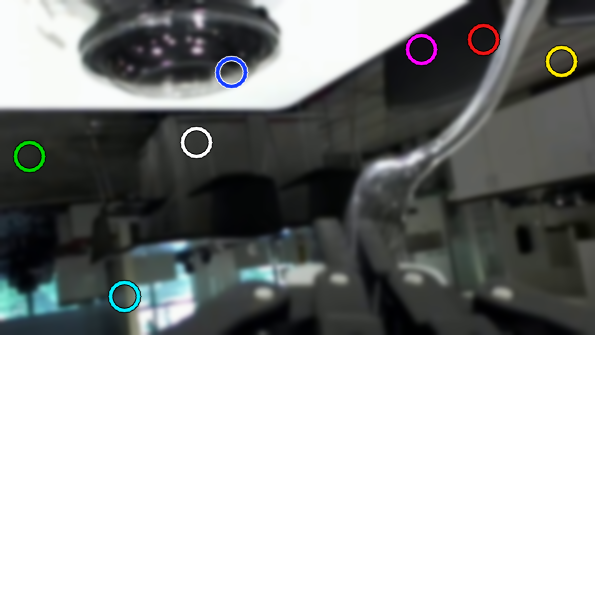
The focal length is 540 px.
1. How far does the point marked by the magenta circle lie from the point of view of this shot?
4.5 ft, roughly.
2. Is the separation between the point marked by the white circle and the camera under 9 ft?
No.
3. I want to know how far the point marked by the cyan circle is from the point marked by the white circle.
It's about 13.5 ft.
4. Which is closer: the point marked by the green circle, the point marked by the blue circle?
The point marked by the blue circle is closer.
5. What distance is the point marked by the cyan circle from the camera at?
That's 22.6 ft.
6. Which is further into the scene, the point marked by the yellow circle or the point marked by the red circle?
The point marked by the yellow circle.
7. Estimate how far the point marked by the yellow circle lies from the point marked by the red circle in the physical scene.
About 11.2 ft.
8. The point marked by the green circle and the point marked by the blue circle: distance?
They're about 15.2 ft apart.
